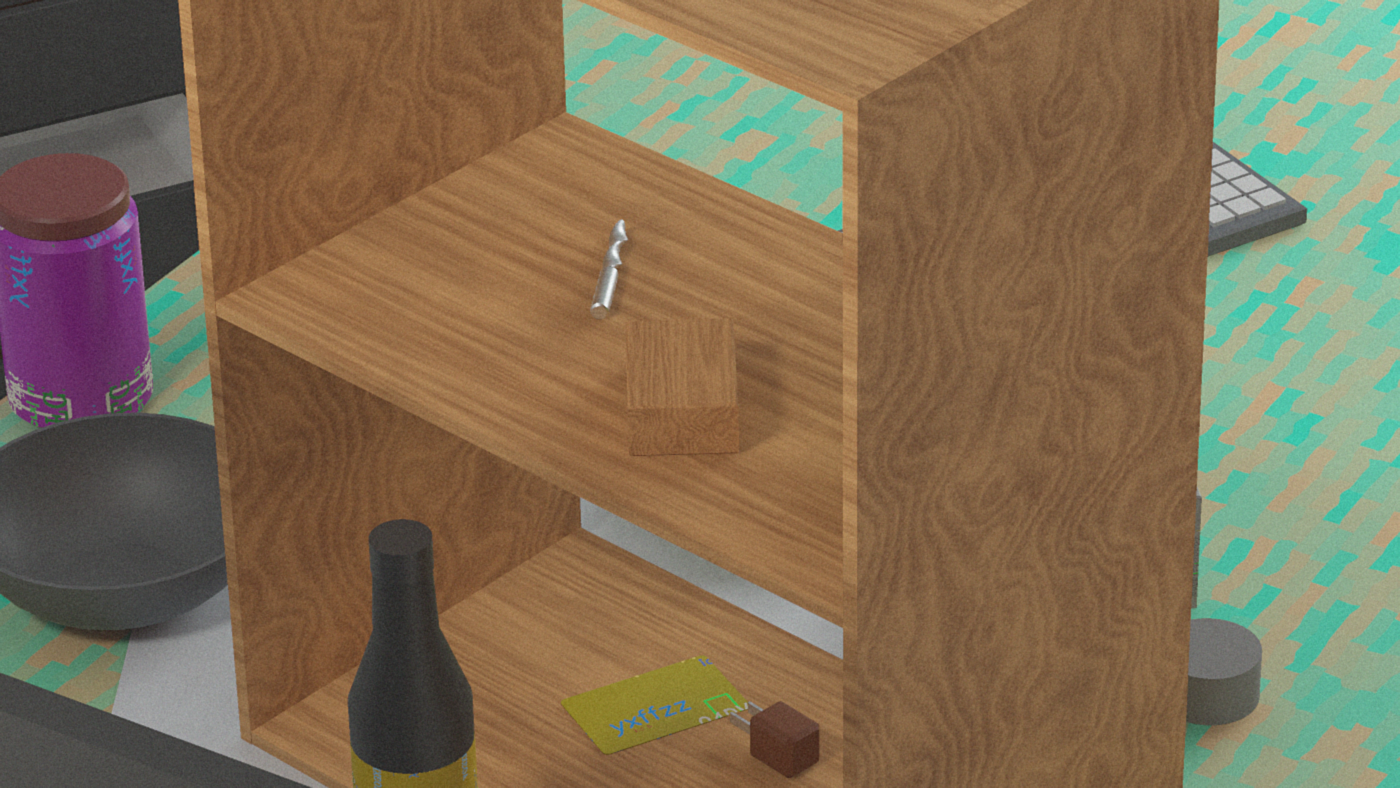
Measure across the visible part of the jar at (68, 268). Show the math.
True size ≈ 15.0 cm
Edges: (58, 154), (82, 416)
Size in the image = √((82 - 58)² + (416 - 154)²) = 263 px
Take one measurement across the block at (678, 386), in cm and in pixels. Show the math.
True size ≈ 5.1 cm
Edges: (627, 388), (736, 385)
Size in the image = √((736 - 627)² + (388 - 385)²) = 109 px
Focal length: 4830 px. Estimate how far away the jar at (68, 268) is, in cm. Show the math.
Depth = focal length × true size / size in the image = 4830 × 15.0 / 263 = 275.5 cm
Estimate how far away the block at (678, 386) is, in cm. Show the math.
Depth = focal length × true size / size in the image = 4830 × 5.1 / 109 = 226.0 cm
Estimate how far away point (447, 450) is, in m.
2.548
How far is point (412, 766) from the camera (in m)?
2.296
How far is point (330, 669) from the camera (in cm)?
254.0
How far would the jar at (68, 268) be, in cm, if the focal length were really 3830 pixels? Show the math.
Depth = focal length × true size / size in the image = 3830 × 15.0 / 263 = 218.4 cm
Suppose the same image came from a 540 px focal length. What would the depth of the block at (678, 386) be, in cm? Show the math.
Depth = focal length × true size / size in the image = 540 × 5.1 / 109 = 25.3 cm
